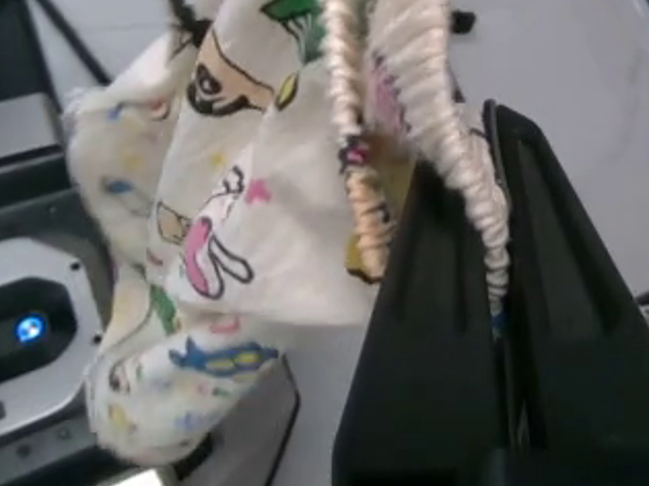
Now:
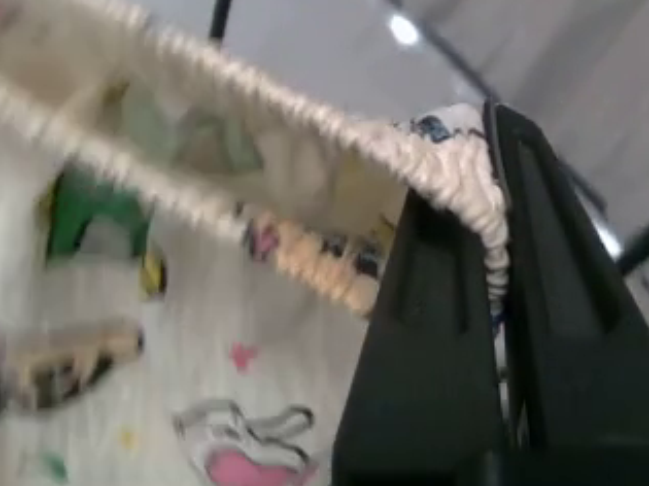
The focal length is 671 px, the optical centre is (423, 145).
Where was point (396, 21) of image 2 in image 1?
out of view
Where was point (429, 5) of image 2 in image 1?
out of view
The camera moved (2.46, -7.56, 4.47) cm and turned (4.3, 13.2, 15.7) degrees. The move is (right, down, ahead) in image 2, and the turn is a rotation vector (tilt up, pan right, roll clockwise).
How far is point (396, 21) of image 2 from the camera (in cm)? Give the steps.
Same point in image 1: out of view, so can't triangulate
Depth by eye ≈ 187.0 cm
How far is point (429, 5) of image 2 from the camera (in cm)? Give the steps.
Same point in image 1: out of view, so can't triangulate
Depth by eye ≈ 182.6 cm
